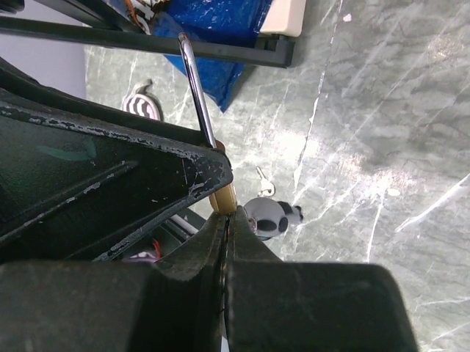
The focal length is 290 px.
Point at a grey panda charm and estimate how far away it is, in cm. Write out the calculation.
Position in the image: (272, 218)
Endpoints: (267, 197), (282, 233)
Size in pixels = √((282 − 267)² + (233 − 197)²) = 39 px
True size ≈ 2.3 cm
Depth = focal length × true size / size in pixels = 290 × 2.3 / 39 = 17.1 cm
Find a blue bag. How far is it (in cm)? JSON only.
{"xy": [209, 37], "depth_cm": 26.2}
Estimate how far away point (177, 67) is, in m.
0.317
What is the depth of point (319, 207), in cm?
27.6
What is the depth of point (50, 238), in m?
0.095
